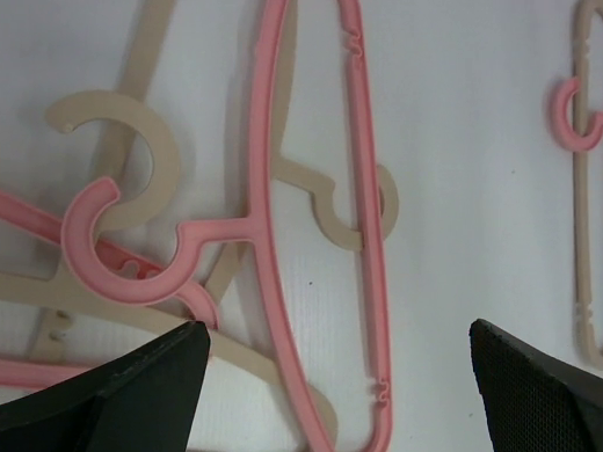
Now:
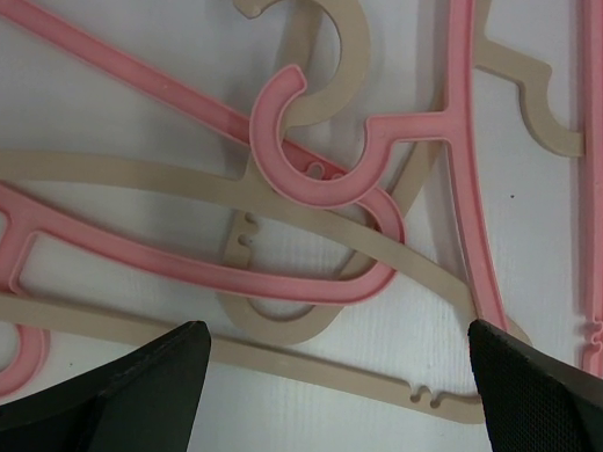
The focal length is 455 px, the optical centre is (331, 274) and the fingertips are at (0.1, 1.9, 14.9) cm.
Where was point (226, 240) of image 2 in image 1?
[35, 336]
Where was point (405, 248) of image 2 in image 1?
[219, 334]
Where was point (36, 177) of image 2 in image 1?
out of view
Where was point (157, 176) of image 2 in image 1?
out of view
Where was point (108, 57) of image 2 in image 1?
out of view
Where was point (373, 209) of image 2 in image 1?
[189, 301]
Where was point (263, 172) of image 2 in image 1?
[77, 274]
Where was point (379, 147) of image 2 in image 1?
[191, 248]
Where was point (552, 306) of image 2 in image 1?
[348, 372]
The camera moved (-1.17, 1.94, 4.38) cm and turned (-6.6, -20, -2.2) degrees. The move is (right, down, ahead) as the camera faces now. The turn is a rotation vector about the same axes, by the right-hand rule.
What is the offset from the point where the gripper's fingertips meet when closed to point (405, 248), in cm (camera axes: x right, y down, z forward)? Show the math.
Same point in image 1: (219, 334)
Lens distortion: small
With the camera's turn undone = (219, 334) rotated by (6.6, 20, 2.2) degrees = (379, 279)
Shift in y = 279 - 248 = 31 px
Pixels from centre = 279 - 274 = 5 px
Depth = (focal length · move down - pixels from centre · move ahead) / shift = (455 · 1.94 - 5 · 4.38) / 31 = (882.7 - 21.9) / 31 = 860.8 / 31 = 27.8 cm
Right of the camera = (x - centre x) · depth / focal length = (405 - 331) · 27.8 / 455 = 4.5 cm
Down from the camera = (y - centre y) · depth / focal length = (248 - 274) · 27.8 / 455 = -1.6 cm
Offset = (right, down, depth) - fingertips = (4.5, -1.6, 27.8) - (0.1, 1.9, 14.9) = (4.4, -3.5, 12.9) cm
Would closing now pinch that exact spot? no
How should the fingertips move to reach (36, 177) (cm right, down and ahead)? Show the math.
Same point in image 1: out of view, so can't triangulate
Depth by eye ≈ 24.9 cm
Right of the camera ≈ -16.4 cm
Down from the camera ≈ -5.4 cm
Offset = (right, down, depth) - fingertips = (-16.4, -5.4, 24.9) - (0.1, 1.9, 14.9) = (-16.5, -7.3, 10.0) cm
Would closing now pinch that exact spot? no
